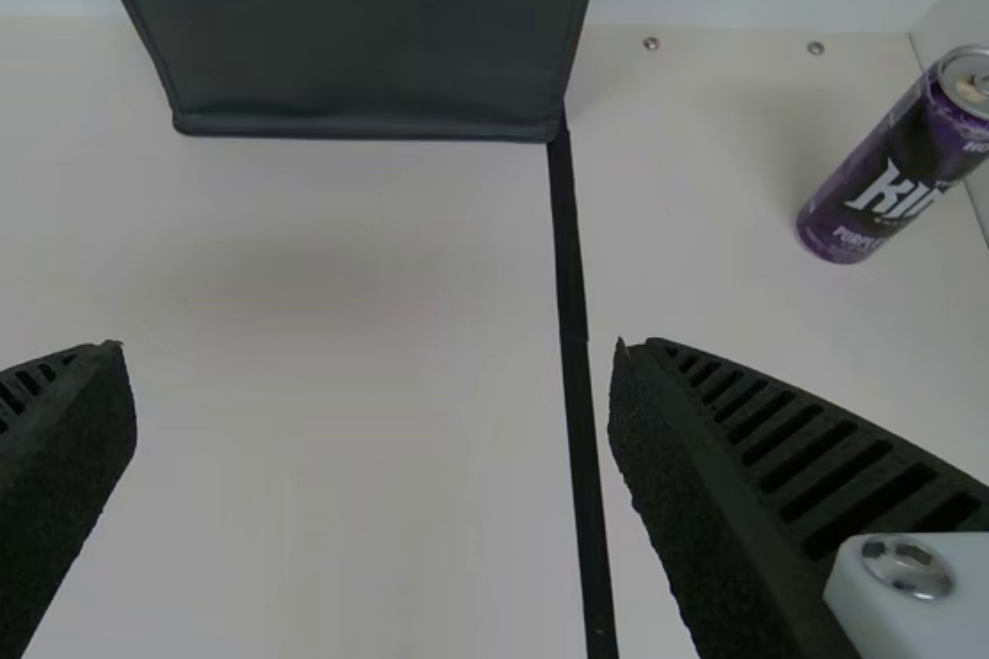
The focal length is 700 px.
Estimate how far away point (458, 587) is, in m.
0.404
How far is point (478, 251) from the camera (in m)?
0.499
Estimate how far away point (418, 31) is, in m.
0.453
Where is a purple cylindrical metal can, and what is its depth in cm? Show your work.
Pixel: (931, 139)
Edges: (876, 128), (944, 191)
Apparent span = √((944 − 876)² + (191 − 128)²) = 93 px
Actual span ≈ 5.3 cm
Distance = focal length × actual span ÷ apparent span = 700 × 5.3 ÷ 93 = 39.9 cm
